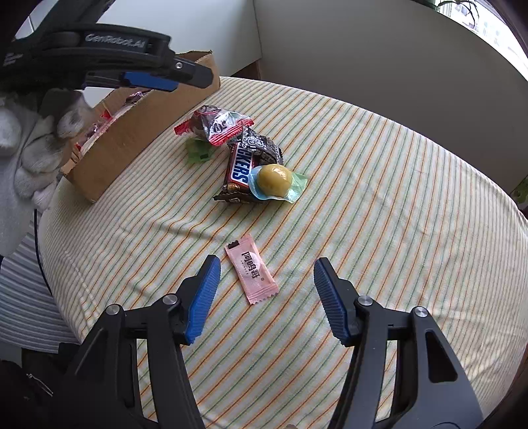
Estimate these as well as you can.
### How wide is the pink sachet from the gripper's point of view (m)? Leave out the unit.
0.020

### Let me check the distance from the pink sachet @ (x=252, y=272) to the striped table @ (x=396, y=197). [m] Leave out the unit.
0.132

### The yellow jelly cup — depth (m)? Leave out the unit.
0.143

